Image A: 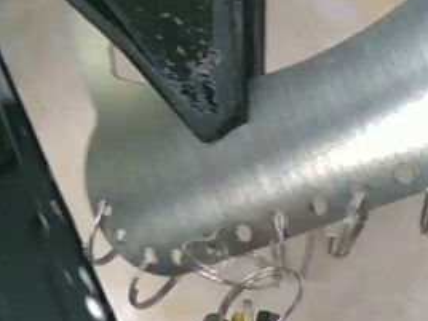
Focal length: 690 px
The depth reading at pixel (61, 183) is 37.8 cm.
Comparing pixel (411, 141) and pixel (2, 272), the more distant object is pixel (2, 272).
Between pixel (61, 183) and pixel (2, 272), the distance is 5.7 cm.
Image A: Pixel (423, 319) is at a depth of 30.3 cm.
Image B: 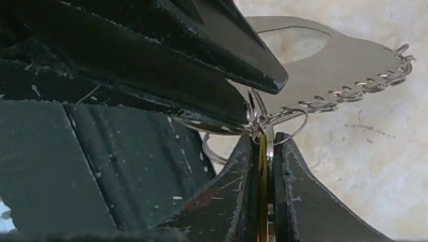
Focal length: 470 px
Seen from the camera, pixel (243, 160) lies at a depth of 11.7 cm.
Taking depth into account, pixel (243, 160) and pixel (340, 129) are 17.2 cm apart.
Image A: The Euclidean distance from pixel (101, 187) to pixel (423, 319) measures 19.3 cm.
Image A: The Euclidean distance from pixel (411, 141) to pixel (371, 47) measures 1.9 cm.
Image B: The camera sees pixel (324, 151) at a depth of 27.7 cm.
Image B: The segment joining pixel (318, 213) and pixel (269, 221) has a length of 2.6 cm.
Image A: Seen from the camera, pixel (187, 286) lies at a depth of 33.3 cm.
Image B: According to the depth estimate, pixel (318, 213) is 8.4 cm from the camera.
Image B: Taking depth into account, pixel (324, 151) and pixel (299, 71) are 5.3 cm apart.
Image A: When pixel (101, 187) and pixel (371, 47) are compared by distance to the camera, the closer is pixel (371, 47).
